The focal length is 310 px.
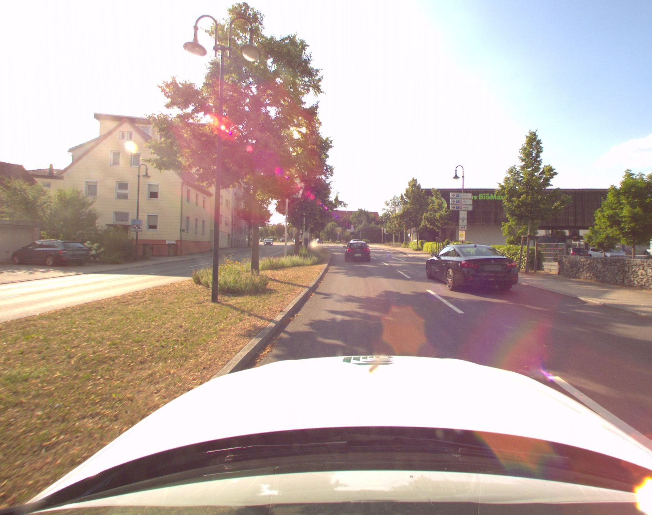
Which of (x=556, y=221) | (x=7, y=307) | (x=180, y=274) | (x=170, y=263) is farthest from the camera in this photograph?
(x=556, y=221)

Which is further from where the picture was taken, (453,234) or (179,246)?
(453,234)

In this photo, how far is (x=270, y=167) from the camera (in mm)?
9707

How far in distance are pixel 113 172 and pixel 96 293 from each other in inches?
976

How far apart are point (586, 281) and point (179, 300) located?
12267 mm

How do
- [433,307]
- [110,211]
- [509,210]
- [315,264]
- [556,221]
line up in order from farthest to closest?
[556,221], [110,211], [315,264], [509,210], [433,307]

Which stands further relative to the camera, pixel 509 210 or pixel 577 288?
pixel 509 210

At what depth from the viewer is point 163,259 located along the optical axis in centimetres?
2663

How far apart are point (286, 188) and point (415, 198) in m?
29.0

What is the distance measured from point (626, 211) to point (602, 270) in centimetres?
956

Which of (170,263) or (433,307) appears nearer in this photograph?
(433,307)

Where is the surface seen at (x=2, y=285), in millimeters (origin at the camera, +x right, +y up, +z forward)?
(-11736, -953, 13061)

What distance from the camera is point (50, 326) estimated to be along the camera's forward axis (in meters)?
5.68

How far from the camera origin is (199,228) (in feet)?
118

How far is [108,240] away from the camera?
2303 cm

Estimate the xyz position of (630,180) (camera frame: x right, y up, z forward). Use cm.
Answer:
(1703, 418, 1501)

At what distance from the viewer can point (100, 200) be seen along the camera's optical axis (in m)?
30.0

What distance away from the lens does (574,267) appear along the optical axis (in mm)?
10419

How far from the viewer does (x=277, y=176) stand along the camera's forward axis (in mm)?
10341

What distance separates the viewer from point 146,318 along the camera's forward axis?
611cm

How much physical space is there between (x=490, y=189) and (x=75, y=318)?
1865 inches

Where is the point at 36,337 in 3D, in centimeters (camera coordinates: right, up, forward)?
(-410, -111, 509)

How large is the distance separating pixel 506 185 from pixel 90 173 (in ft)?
111
